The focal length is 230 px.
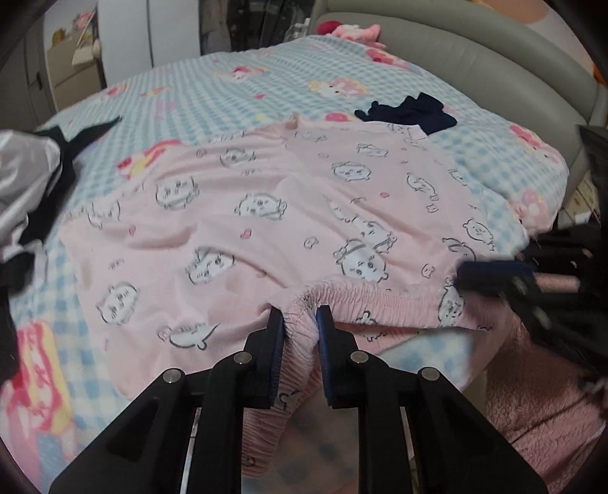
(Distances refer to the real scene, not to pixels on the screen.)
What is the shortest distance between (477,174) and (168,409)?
43.5 cm

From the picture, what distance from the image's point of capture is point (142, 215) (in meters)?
0.195

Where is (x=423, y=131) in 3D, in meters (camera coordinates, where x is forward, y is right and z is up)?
(0.361, 0.240, 0.233)

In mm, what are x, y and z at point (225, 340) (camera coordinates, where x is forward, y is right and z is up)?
(126, -42, -51)

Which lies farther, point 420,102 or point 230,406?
point 420,102

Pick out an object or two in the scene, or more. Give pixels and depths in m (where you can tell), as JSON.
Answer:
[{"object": "gathered elastic waistband", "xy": [364, 292], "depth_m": 0.149}, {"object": "small dark navy garment", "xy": [410, 112], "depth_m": 0.386}, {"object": "headboard", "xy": [474, 49]}, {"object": "pink plush toy", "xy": [353, 28]}, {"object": "bed", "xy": [236, 95], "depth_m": 0.452}, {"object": "pink pajama pants", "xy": [265, 212], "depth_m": 0.204}]

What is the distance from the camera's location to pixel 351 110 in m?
0.408

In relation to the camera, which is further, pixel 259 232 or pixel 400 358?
pixel 259 232

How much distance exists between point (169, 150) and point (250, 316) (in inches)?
10.84

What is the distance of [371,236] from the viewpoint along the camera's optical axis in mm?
191

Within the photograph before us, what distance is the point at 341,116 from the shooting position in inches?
14.58

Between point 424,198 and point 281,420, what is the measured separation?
23.9cm

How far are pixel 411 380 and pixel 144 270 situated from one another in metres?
0.193

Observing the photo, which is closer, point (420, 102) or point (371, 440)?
point (371, 440)

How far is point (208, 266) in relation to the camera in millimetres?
167

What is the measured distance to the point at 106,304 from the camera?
13.9cm

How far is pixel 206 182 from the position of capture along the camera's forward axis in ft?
0.718

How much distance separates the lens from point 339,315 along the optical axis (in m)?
0.135
